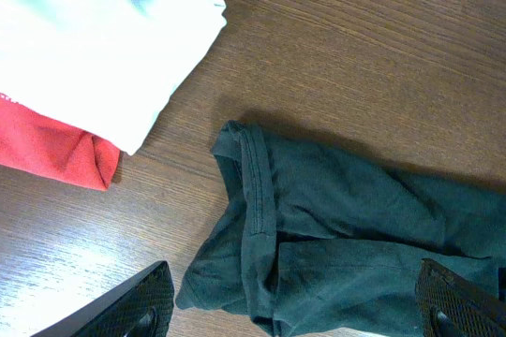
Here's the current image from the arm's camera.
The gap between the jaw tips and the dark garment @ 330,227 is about 176mm.
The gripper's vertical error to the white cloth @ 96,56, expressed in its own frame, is 49mm up.
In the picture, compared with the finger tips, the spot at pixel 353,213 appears higher.
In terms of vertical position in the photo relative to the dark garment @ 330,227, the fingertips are further down.
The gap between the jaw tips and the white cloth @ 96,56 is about 220mm.
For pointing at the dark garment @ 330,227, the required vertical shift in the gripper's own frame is down.
